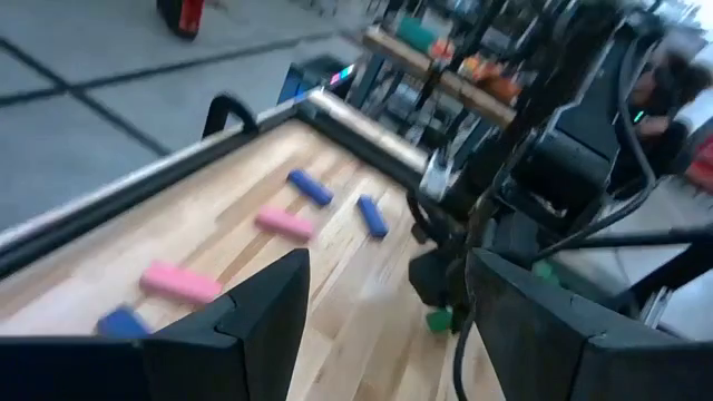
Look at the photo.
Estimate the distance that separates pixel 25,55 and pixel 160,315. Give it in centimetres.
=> 221.7 cm
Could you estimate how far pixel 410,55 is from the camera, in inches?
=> 63.4 in
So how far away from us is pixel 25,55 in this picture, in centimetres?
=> 177.4 cm
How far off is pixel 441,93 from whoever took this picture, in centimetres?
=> 158.3 cm
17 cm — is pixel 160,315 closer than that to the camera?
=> no
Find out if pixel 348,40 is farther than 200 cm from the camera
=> yes
